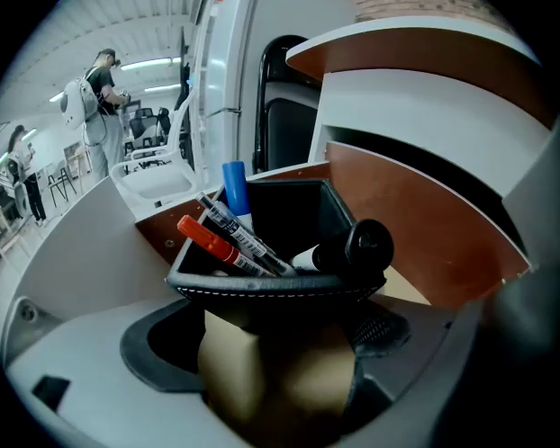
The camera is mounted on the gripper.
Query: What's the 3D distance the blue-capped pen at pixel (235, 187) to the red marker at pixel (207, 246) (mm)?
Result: Approximately 46 mm.
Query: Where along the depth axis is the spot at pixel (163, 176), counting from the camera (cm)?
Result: Maybe 53.6 cm.
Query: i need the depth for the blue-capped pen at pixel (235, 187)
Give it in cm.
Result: That's 8.9 cm.
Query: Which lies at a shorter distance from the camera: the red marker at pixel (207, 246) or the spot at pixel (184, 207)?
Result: That would be the red marker at pixel (207, 246).
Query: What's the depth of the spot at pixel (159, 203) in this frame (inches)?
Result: It's about 22.9 in away.
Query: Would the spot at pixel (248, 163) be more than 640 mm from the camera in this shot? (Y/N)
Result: N
